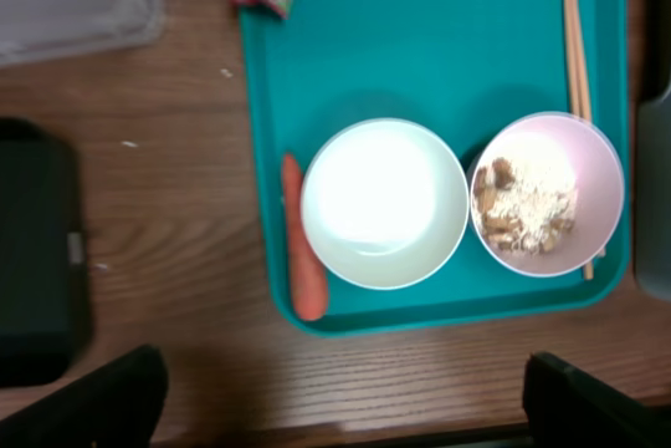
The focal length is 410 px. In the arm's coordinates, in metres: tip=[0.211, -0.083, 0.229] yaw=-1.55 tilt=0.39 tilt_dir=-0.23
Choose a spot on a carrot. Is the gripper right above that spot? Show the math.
Carrot: pixel (305, 254)
Where the gripper would land: (316, 253)
Gap right in the picture ~ -0.008 m
Gap up in the picture ~ -0.004 m
Picture right, in the arm's axes = (cos(yaw), sin(yaw)) = (cos(-1.55), sin(-1.55)) = (0.021, -1.000)
Picture up, in the arm's axes = (-sin(yaw), cos(yaw)) = (1.000, 0.021)
Move = gap right * picture right + gap up * picture up = -0.008 * (0.021, -1.000) + (-0.004) * (1.000, 0.021) = (-0.004, 0.008) m
Target = tip + move = (0.211, -0.083) + (-0.004, 0.008) = (0.207, -0.075) m
Distance to move = sqrt((-0.004)**2 + 0.008**2) = 0.009 m
Lined up (within 0.02 m)? 0.009 < 0.02, so yes
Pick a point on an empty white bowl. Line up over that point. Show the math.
Empty white bowl: pixel (382, 203)
Where the gripper would land: (316, 253)
Gap right in the picture ~ 0.054 m
Gap up in the picture ~ 0.035 m
Picture right, in the arm's axes = (cos(yaw), sin(yaw)) = (cos(-1.55), sin(-1.55)) = (0.021, -1.000)
Picture up, in the arm's axes = (-sin(yaw), cos(yaw)) = (1.000, 0.021)
Move = gap right * picture right + gap up * picture up = 0.054 * (0.021, -1.000) + 0.035 * (1.000, 0.021) = (0.036, -0.053) m
Target = tip + move = (0.211, -0.083) + (0.036, -0.053) = (0.247, -0.136) m
Distance to move = sqrt(0.036**2 + (-0.053)**2) = 0.064 m
Already lined up (within 0.02 m)? 0.064 >= 0.02, so no
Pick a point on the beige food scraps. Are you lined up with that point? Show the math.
Beige food scraps: pixel (522, 204)
Where the gripper would land: (316, 253)
Gap right in the picture ~ 0.160 m
Gap up in the picture ~ 0.036 m
Picture right, in the arm's axes = (cos(yaw), sin(yaw)) = (cos(-1.55), sin(-1.55)) = (0.021, -1.000)
Picture up, in the arm's axes = (-sin(yaw), cos(yaw)) = (1.000, 0.021)
Move = gap right * picture right + gap up * picture up = 0.160 * (0.021, -1.000) + 0.036 * (1.000, 0.021) = (0.039, -0.159) m
Target = tip + move = (0.211, -0.083) + (0.039, -0.159) = (0.250, -0.242) m
Distance to move = sqrt(0.039**2 + (-0.159)**2) = 0.164 m
Lined up (within 0.02 m)? 0.164 >= 0.02, so no
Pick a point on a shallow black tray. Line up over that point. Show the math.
Shallow black tray: pixel (4, 249)
Where the gripper would land: (316, 253)
Gap right in the picture ~ -0.240 m
Gap up in the picture ~ -0.004 m
Picture right, in the arm's axes = (cos(yaw), sin(yaw)) = (cos(-1.55), sin(-1.55)) = (0.021, -1.000)
Picture up, in the arm's axes = (-sin(yaw), cos(yaw)) = (1.000, 0.021)
Move = gap right * picture right + gap up * picture up = -0.240 * (0.021, -1.000) + (-0.004) * (1.000, 0.021) = (-0.009, 0.240) m
Target = tip + move = (0.211, -0.083) + (-0.009, 0.240) = (0.202, 0.157) m
Distance to move = sqrt((-0.009)**2 + 0.240**2) = 0.240 m
Already lined up (within 0.02 m)? 0.240 >= 0.02, so no
